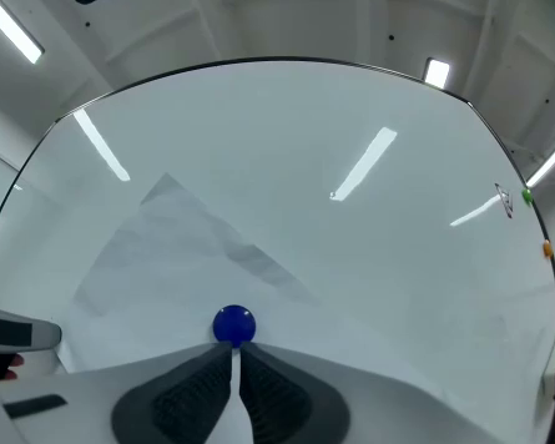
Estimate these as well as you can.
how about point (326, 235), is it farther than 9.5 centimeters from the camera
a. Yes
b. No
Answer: a
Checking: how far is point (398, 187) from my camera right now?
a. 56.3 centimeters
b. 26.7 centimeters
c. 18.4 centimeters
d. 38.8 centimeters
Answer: c
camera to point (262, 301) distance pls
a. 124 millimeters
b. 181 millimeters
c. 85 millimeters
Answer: a
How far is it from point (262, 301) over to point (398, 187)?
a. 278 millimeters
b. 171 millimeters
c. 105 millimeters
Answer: b
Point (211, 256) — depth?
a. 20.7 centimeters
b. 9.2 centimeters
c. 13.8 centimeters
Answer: c
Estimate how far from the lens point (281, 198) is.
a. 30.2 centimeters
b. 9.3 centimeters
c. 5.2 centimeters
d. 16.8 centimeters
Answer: d
